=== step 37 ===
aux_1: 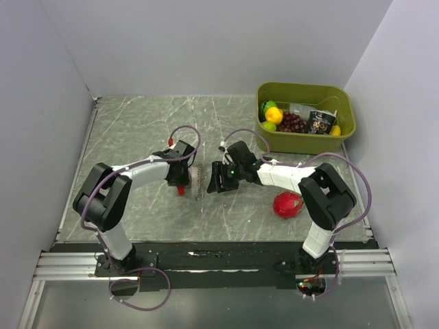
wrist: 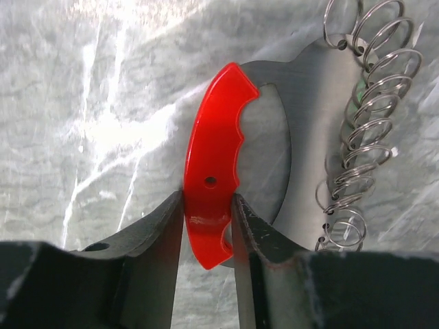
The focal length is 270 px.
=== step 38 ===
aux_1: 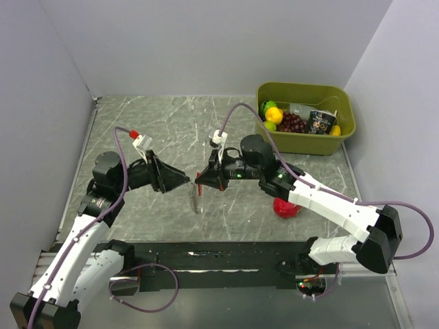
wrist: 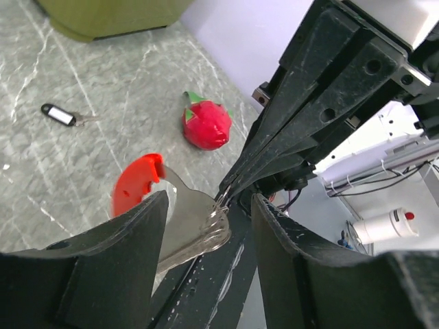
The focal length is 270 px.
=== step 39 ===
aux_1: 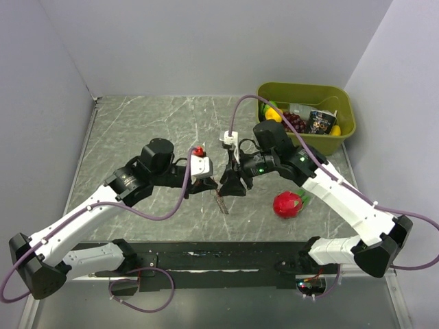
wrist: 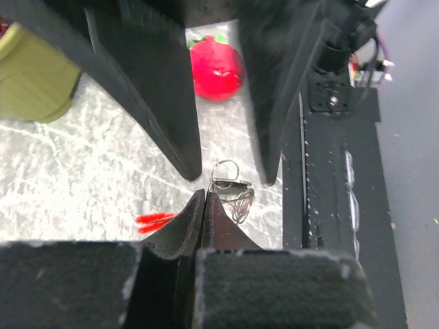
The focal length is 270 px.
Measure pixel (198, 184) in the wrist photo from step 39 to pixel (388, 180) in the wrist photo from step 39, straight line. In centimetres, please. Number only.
28.7
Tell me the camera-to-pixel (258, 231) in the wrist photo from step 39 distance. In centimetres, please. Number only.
39.2
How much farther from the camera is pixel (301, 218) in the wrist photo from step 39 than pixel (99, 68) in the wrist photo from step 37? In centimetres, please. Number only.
27.3
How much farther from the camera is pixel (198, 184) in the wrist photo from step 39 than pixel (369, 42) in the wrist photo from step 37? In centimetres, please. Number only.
30.1
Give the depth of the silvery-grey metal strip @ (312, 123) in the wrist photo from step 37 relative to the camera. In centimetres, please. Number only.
13.5
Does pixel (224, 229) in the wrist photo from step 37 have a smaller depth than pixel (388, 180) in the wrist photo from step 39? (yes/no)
Yes
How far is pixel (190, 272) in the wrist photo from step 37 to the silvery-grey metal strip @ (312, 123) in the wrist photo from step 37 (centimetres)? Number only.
12.0
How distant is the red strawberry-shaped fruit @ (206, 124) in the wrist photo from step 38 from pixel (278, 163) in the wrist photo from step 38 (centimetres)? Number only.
31.2
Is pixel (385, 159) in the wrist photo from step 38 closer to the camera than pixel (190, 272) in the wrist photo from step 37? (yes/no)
No
